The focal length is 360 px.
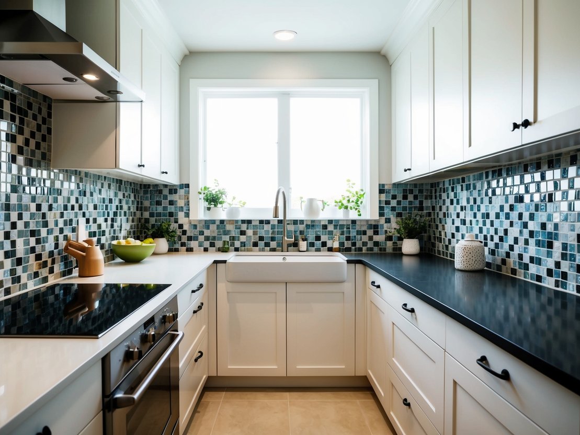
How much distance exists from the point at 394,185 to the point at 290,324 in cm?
140

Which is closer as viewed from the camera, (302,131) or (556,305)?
(556,305)

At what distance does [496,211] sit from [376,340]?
3.31ft

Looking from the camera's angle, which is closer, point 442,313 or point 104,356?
point 104,356

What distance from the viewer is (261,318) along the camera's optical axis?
7.83ft

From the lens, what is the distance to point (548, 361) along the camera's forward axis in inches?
31.0

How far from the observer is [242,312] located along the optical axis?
93.8 inches

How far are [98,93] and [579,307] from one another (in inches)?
83.1

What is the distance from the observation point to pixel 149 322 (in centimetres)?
128

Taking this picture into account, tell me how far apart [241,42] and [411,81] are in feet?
4.17

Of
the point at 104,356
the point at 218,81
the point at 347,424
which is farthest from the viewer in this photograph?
the point at 218,81

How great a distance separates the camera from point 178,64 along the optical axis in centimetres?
282

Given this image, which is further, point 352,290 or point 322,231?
point 322,231

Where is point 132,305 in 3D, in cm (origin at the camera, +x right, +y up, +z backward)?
(-57, -32, -129)

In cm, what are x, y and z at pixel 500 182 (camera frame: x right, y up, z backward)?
(113, 19, -195)

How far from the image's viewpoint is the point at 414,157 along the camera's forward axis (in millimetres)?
2376

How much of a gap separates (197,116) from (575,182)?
2.47 meters

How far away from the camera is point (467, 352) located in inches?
44.9

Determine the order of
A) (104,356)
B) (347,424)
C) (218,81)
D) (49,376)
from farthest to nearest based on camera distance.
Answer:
1. (218,81)
2. (347,424)
3. (104,356)
4. (49,376)

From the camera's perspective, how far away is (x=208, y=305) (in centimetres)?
237

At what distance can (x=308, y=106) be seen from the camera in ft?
10.0

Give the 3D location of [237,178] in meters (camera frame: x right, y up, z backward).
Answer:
(-0.45, 0.33, -3.03)

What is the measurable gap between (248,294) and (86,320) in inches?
52.6
